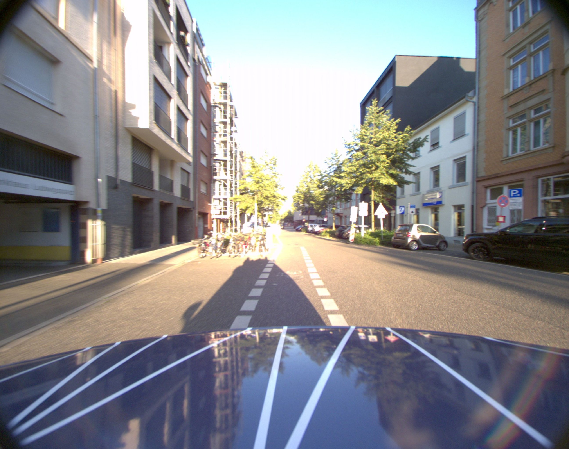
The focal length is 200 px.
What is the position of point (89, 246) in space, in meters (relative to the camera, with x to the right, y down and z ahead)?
(-7.04, 0.73, 7.18)

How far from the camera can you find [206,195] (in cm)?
2038

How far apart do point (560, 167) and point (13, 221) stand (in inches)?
900

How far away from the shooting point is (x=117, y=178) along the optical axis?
27.9 ft

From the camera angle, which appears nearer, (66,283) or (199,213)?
(66,283)

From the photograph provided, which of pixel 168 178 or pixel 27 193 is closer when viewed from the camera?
pixel 27 193

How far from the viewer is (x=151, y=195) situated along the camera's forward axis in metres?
10.9

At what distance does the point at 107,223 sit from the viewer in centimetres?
795

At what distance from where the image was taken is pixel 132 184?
370 inches

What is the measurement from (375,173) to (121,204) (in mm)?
16012

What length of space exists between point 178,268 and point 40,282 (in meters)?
3.40

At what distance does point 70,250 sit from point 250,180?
951 centimetres

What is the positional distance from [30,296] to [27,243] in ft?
15.0

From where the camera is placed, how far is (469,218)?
13750 mm

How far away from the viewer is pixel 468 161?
1382 centimetres

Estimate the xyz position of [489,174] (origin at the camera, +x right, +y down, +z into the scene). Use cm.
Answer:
(1270, -325, 1245)

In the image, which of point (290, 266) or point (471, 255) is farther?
point (471, 255)

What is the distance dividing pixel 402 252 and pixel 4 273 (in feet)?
53.5

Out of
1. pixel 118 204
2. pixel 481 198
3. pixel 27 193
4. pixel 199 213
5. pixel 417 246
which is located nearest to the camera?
pixel 27 193

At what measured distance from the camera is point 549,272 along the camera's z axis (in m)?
6.83

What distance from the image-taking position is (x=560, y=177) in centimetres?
946

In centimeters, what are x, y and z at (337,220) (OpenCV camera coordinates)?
(1076, -135, 4117)

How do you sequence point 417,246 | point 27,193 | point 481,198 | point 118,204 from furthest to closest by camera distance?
1. point 481,198
2. point 417,246
3. point 118,204
4. point 27,193
